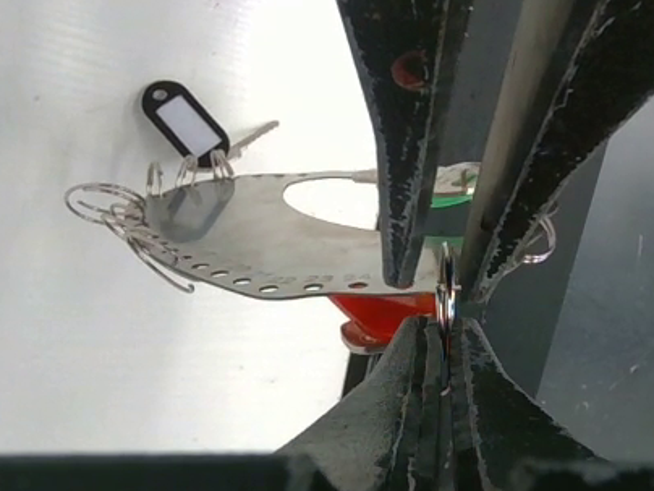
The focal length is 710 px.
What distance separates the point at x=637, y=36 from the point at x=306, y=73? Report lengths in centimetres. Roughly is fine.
The distance is about 31 cm.
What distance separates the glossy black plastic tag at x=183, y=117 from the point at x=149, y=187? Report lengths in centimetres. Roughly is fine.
The distance is about 4 cm.
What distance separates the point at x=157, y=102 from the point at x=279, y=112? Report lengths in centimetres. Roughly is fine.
The distance is about 6 cm.
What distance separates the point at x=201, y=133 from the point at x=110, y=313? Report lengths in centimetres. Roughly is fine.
The distance is about 10 cm.
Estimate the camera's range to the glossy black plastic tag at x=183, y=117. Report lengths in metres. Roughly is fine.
0.35 m, roughly.
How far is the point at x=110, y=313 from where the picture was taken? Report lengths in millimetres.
Looks like 367 mm.
